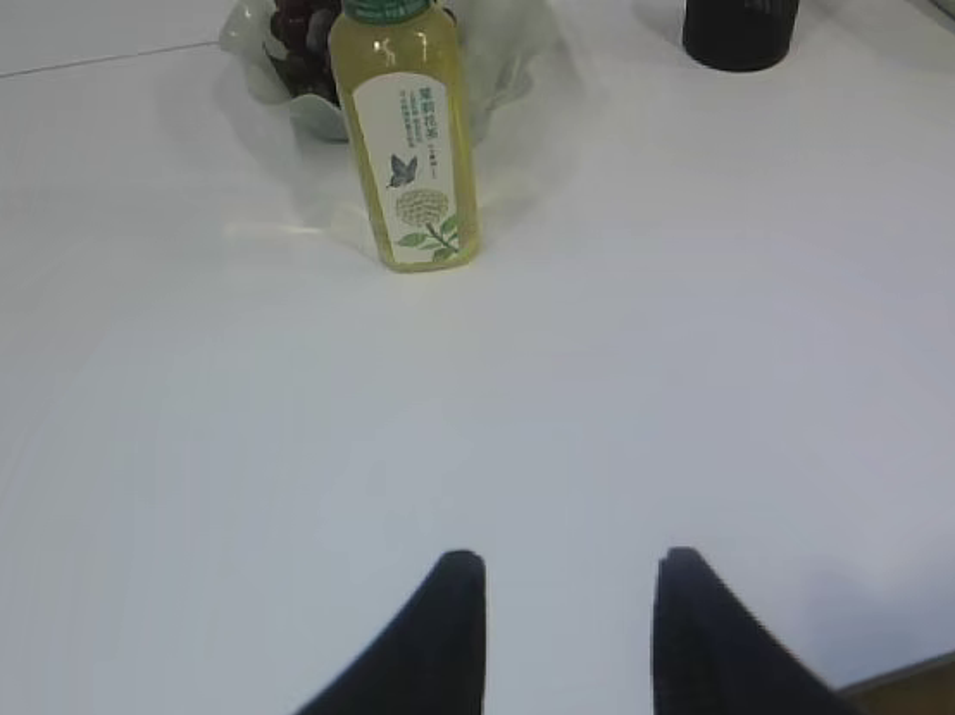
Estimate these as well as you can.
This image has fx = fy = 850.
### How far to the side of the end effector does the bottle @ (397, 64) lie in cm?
left by 7.6

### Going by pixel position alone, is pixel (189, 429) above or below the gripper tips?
above

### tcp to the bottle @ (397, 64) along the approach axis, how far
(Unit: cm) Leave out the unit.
31.9

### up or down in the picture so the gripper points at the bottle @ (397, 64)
up

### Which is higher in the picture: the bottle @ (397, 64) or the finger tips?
the bottle @ (397, 64)

